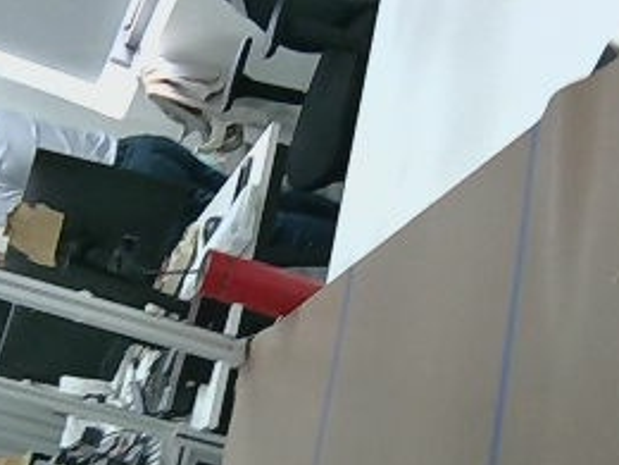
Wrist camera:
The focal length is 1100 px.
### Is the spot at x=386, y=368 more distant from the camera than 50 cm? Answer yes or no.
Yes.

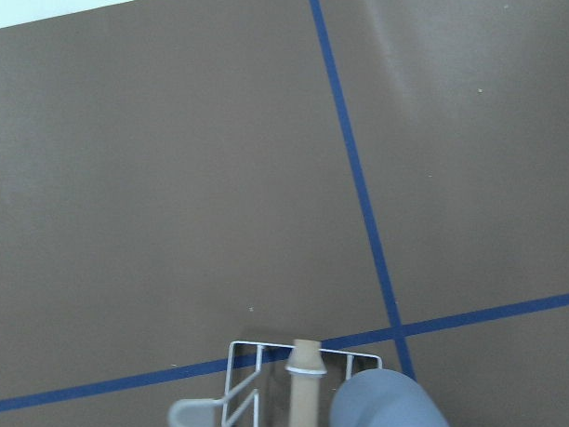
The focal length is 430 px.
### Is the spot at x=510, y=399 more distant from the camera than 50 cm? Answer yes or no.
No.

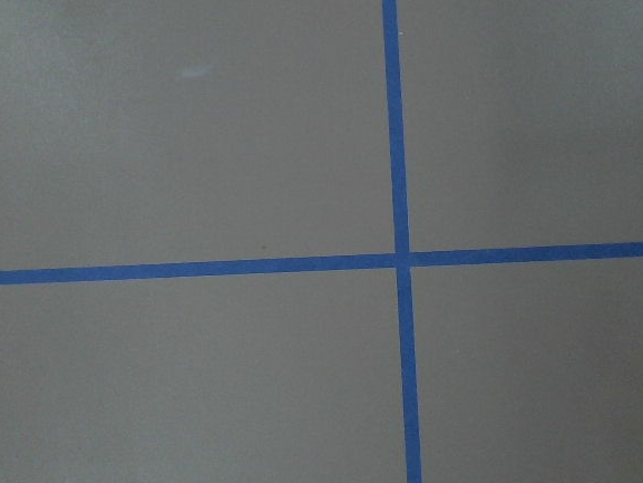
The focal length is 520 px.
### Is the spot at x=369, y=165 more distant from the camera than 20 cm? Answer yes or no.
Yes.

